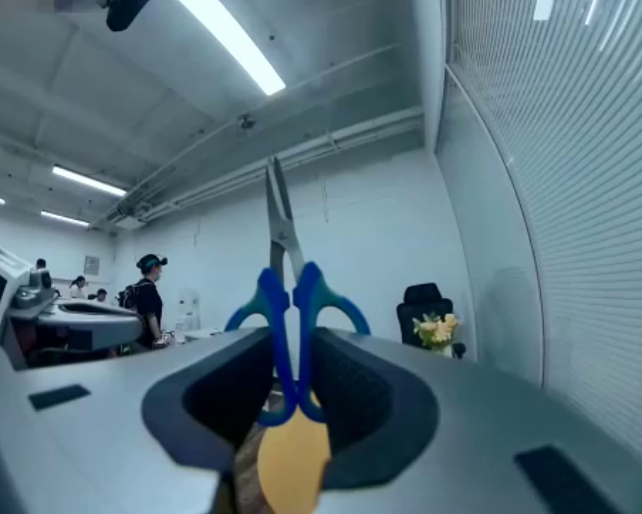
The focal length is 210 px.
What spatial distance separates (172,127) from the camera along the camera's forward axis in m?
2.387

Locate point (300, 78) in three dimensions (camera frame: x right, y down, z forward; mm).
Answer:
(-196, -2197, 2083)

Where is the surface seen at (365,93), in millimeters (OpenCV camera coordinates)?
(647, -2085, 2273)

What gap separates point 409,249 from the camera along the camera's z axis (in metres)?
2.255

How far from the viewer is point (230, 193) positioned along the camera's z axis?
10.588 feet

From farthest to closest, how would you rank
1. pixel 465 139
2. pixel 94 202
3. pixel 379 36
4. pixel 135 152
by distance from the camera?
pixel 94 202 > pixel 135 152 > pixel 379 36 > pixel 465 139

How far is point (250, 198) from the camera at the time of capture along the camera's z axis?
10.081 feet

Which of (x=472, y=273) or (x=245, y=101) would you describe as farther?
(x=245, y=101)

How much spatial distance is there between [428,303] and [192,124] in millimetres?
3855

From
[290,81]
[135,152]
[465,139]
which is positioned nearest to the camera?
[465,139]

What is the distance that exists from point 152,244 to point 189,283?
1.706m

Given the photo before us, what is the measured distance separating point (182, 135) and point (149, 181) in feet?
4.532

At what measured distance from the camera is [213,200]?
10.982 feet

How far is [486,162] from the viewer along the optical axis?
1.018 metres

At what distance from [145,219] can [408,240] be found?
4.779 meters

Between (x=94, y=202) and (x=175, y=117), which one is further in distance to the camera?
(x=94, y=202)

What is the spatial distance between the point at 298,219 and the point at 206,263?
5.879ft

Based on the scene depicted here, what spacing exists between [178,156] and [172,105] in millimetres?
824

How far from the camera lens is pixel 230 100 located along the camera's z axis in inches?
86.71

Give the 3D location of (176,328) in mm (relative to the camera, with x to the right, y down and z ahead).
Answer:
(-2314, 1265, 3017)

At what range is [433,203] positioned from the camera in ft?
7.114

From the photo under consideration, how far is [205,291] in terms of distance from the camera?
10.545 feet

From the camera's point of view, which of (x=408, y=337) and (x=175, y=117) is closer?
(x=408, y=337)
